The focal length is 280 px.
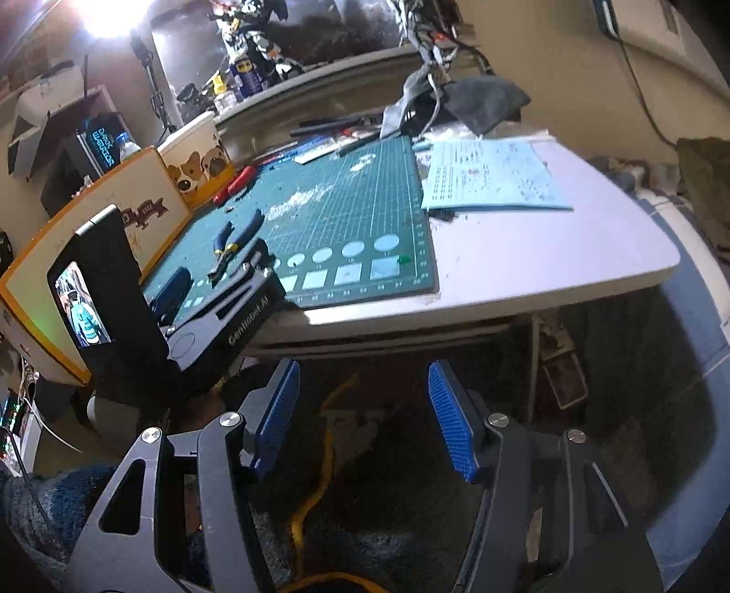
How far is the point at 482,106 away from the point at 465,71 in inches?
10.26

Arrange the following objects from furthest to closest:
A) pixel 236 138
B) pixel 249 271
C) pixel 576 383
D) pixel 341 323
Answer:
pixel 236 138 → pixel 576 383 → pixel 249 271 → pixel 341 323

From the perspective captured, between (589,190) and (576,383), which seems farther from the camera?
(576,383)

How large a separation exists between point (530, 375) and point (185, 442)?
0.61m

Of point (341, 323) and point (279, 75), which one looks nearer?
point (341, 323)

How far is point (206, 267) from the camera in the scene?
0.24 metres

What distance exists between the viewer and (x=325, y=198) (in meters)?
0.26

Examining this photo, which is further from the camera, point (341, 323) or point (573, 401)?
point (573, 401)

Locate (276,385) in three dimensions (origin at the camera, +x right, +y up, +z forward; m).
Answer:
(-0.032, -0.034, 0.096)

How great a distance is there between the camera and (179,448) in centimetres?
6.2

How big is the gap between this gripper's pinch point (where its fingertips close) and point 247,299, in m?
0.07

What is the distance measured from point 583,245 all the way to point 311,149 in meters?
0.43

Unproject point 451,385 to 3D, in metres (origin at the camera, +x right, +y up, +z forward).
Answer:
(0.032, -0.033, 0.095)

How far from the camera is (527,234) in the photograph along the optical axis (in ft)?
0.48

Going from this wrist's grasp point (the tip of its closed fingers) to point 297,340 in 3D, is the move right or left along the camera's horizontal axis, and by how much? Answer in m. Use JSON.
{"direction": "left", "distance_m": 0.039}

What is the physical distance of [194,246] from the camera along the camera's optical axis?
29.8cm

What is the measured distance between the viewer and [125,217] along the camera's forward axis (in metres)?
0.26

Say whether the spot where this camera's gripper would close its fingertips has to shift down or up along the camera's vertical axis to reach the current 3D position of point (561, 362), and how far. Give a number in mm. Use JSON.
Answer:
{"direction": "down", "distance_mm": 105}

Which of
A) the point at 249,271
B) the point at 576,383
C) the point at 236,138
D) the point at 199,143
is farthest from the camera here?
the point at 236,138

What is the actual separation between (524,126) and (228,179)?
0.49 meters

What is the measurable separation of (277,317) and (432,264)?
0.10 meters

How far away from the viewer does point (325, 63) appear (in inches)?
15.80

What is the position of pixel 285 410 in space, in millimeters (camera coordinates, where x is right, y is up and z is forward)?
(-28, -42, 93)

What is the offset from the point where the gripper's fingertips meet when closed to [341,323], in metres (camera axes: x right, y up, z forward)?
(-0.012, 0.021, 0.017)

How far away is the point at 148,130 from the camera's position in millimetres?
528

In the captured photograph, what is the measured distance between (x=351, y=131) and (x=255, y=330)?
1.312 ft

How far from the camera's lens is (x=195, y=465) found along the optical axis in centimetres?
6.0
